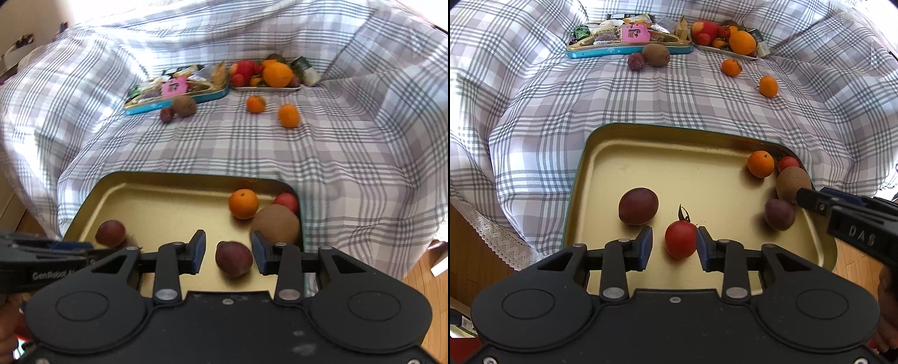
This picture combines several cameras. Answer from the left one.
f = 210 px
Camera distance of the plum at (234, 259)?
20.4cm.

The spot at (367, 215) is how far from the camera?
24.0cm.

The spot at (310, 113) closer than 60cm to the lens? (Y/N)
Y.

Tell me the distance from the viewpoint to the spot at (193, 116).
44.9cm.

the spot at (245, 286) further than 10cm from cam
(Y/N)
Y.

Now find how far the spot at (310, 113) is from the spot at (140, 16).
58.6cm.

